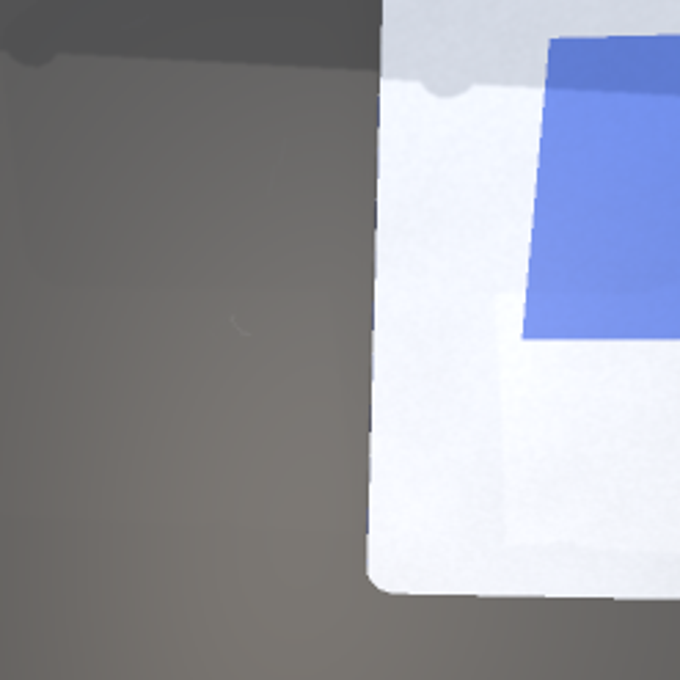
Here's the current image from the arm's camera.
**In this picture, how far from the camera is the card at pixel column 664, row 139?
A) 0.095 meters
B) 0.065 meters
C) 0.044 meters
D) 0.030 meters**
A

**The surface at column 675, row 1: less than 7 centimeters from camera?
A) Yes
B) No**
B

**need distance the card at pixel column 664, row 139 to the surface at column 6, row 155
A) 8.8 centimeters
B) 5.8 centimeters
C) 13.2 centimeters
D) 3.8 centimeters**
B

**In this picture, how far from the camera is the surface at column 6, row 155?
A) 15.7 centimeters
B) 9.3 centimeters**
B

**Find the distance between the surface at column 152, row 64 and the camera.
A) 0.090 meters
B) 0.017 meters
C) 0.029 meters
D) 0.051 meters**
A

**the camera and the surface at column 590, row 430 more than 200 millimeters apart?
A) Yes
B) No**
B

